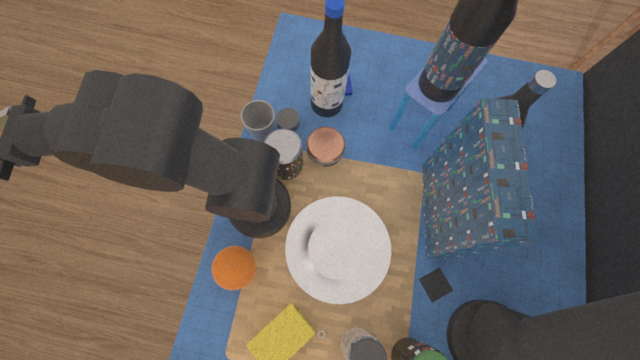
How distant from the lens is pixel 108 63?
1565mm

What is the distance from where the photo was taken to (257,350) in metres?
0.613

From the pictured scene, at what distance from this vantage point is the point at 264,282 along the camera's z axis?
68.7 cm

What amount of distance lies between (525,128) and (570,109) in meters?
0.129

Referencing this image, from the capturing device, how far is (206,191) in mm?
484

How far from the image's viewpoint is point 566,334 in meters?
0.408

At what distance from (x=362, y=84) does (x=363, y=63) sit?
6.2 cm

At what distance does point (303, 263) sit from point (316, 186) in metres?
0.166

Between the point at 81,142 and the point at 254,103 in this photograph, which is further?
the point at 254,103

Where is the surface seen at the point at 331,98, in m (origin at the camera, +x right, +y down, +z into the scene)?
(0.023, -0.172, 0.724)

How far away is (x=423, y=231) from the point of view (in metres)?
0.728

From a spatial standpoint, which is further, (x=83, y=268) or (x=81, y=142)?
(x=83, y=268)

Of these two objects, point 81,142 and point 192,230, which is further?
point 192,230

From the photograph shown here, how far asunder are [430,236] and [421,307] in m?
0.141

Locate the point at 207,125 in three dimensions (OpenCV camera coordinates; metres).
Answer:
(-0.486, -0.236, 1.484)

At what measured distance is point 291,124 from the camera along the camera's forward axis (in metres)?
0.769

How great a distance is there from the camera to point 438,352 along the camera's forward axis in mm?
528

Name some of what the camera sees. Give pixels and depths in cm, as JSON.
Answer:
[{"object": "sponge", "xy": [282, 336], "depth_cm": 62.1}, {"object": "bottle", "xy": [330, 63], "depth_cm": 61.8}, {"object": "can", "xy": [287, 152], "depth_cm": 65.4}, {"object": "cup", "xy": [258, 119], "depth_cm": 77.4}]
